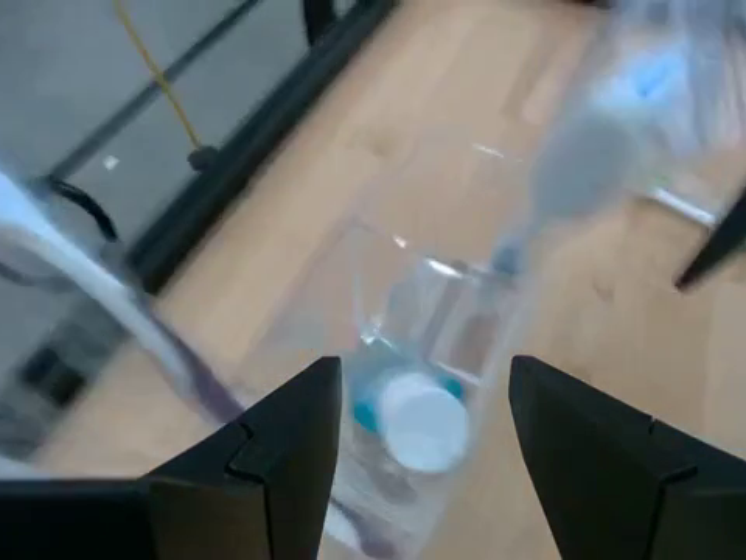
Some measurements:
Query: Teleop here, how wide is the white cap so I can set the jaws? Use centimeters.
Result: Roughly 2.5cm
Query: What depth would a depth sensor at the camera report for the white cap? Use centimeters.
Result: Roughly 12.5cm
